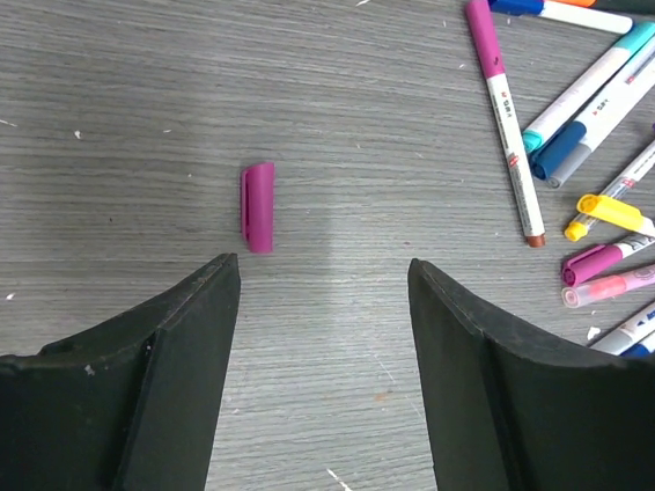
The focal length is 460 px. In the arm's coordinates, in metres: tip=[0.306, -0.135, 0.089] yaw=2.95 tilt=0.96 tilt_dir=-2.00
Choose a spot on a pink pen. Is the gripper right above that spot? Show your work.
Pink pen: at (608, 287)
Spot straight below the gripper: (274, 254)
Gap right in the picture ≈ 0.203 m
Gap up in the picture ≈ -0.022 m
Picture right, in the arm's axes = (cos(yaw), sin(yaw)) = (cos(2.95), sin(2.95)) = (-0.982, 0.190)
Picture up, in the arm's axes = (-sin(yaw), cos(yaw)) = (-0.190, -0.982)
Move = gap right * picture right + gap up * picture up = 0.203 * (-0.982, 0.190) + (-0.022) * (-0.190, -0.982) = (-0.195, 0.060) m
Target = tip + move = (0.306, -0.135) + (-0.195, 0.060) = (0.111, -0.075) m
Length of the move = sqrt((-0.195)^2 + 0.060^2) = 0.204 m
Lined up (within 0.02 m)? 0.204 >= 0.02, so no
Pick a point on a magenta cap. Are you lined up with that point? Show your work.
Magenta cap: at (257, 177)
Spot straight below the gripper: (274, 254)
Gap right in the picture ≈ -0.011 m
Gap up in the picture ≈ 0.036 m
Picture right, in the arm's axes = (cos(yaw), sin(yaw)) = (cos(2.95), sin(2.95)) = (-0.982, 0.190)
Picture up, in the arm's axes = (-sin(yaw), cos(yaw)) = (-0.190, -0.982)
Move = gap right * picture right + gap up * picture up = -0.011 * (-0.982, 0.190) + 0.036 * (-0.190, -0.982) = (0.004, -0.037) m
Target = tip + move = (0.306, -0.135) + (0.004, -0.037) = (0.310, -0.172) m
Length of the move = sqrt(0.004^2 + (-0.037)^2) = 0.037 m
Lined up (within 0.02 m)? 0.037 >= 0.02, so no
